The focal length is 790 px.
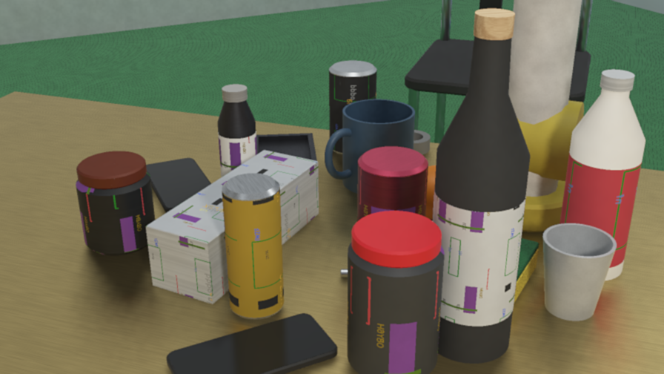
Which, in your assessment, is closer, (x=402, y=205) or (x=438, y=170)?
(x=438, y=170)

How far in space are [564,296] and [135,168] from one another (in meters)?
0.457

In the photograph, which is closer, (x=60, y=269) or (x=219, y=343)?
(x=219, y=343)

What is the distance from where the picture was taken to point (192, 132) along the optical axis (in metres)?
1.199

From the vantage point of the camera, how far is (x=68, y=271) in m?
0.838

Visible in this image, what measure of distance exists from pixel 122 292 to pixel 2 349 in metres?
0.128

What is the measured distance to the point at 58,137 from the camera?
1.182 metres

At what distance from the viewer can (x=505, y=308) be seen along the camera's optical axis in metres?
0.682

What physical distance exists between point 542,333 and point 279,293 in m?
0.250

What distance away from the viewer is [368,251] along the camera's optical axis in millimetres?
620

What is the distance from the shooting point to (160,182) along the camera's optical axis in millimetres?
1017

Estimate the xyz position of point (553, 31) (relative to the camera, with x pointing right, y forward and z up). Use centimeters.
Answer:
(23.4, 83.2, 16.4)

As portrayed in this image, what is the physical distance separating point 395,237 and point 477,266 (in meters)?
0.077

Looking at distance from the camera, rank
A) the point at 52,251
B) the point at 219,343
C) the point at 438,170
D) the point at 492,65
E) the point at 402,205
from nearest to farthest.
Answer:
the point at 492,65
the point at 438,170
the point at 219,343
the point at 402,205
the point at 52,251

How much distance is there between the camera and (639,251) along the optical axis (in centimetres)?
87.1

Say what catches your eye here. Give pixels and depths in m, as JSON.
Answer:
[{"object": "phone", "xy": [258, 349], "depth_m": 0.701}, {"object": "can", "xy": [253, 245], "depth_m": 0.717}, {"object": "cup", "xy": [573, 272], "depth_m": 0.723}, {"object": "box", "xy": [200, 226], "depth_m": 0.779}]

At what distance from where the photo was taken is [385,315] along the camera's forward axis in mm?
633

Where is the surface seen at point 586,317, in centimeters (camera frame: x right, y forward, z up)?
(24.3, 75.3, -12.4)
